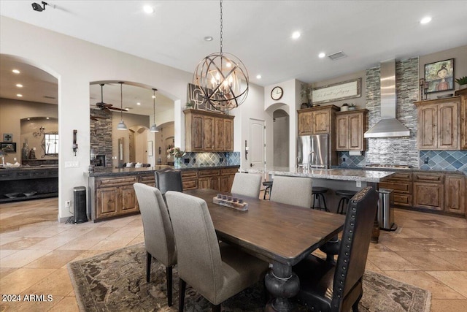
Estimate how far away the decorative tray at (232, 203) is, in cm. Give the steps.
Opposite edges: (213, 197), (248, 207)
True size ≈ 36.6 cm
Size in pixels = √((248 - 213)² + (207 - 197)²) = 36 px
Focal length ≈ 220 px
Depth = focal length × true size / size in pixels = 220 × 36.6 / 36 = 223.7 cm
